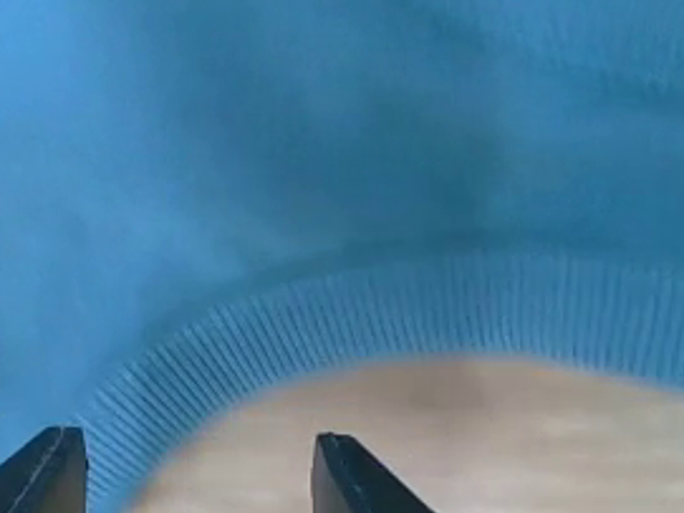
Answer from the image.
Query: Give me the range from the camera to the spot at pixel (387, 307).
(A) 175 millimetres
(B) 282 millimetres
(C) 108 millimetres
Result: (A)
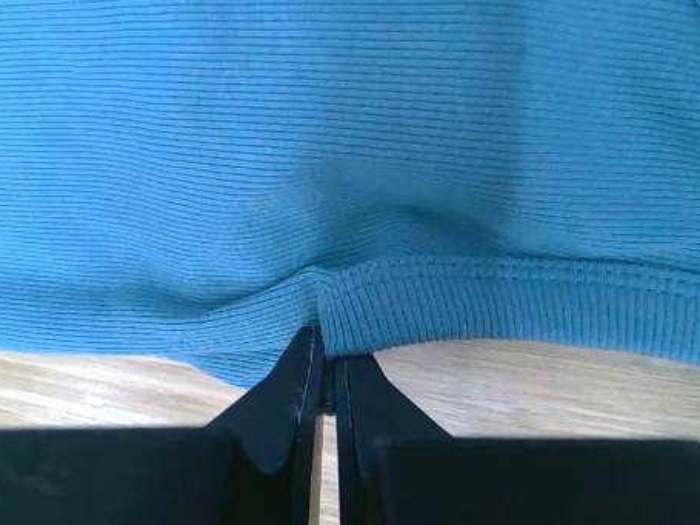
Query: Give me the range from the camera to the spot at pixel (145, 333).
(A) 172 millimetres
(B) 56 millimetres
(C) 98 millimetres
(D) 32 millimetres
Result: (A)
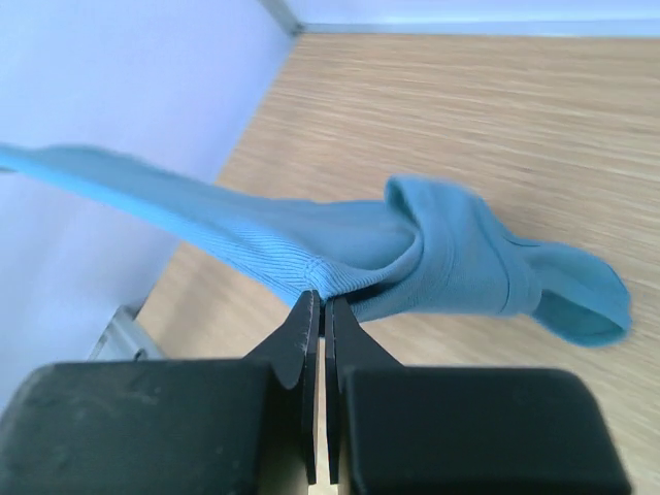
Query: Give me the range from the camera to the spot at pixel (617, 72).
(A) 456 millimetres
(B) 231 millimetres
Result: (A)
